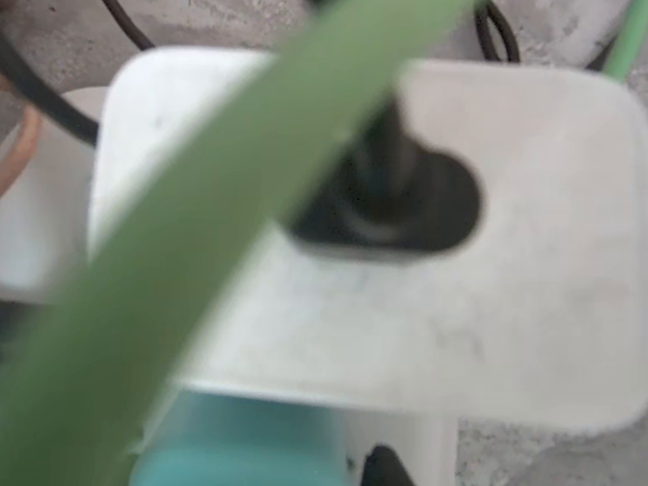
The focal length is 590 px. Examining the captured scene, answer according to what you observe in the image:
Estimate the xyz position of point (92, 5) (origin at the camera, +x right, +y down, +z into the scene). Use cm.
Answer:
(-6.1, -5.9, 14.1)

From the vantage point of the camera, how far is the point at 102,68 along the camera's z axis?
142 mm

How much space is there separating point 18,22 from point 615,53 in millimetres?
151

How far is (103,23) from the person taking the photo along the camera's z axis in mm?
141

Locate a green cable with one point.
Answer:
(357, 73)

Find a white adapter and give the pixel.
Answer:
(494, 290)

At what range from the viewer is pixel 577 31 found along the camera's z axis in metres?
0.147

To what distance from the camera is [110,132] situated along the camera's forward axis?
6.7cm

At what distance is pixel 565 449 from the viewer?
147 millimetres

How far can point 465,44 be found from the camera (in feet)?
0.478

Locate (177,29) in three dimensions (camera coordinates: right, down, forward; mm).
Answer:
(-38, -52, 142)

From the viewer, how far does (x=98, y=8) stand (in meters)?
0.141

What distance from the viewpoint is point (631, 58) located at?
14.6 centimetres
